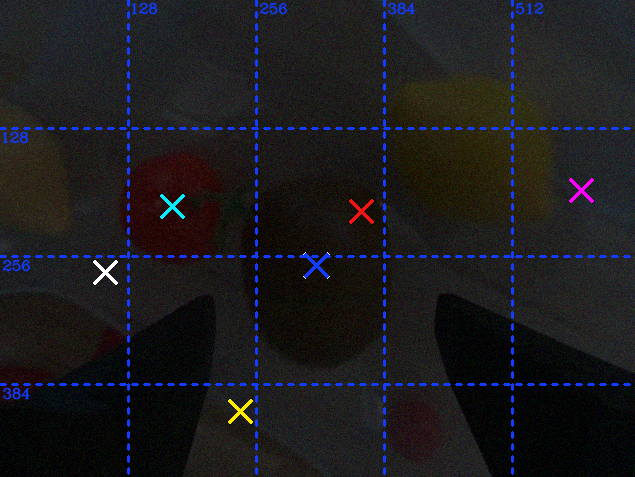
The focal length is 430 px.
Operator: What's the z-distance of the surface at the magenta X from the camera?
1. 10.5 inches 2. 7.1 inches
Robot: 2.
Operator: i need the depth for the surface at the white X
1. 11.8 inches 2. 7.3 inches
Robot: 2.
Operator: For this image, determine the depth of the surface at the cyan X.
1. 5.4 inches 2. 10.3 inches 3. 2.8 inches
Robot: 1.
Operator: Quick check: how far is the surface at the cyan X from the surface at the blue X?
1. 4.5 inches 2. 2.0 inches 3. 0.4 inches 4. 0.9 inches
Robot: 2.
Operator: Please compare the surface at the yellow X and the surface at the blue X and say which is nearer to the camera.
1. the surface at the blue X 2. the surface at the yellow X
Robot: 1.
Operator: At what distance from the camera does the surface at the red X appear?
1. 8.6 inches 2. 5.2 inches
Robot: 2.
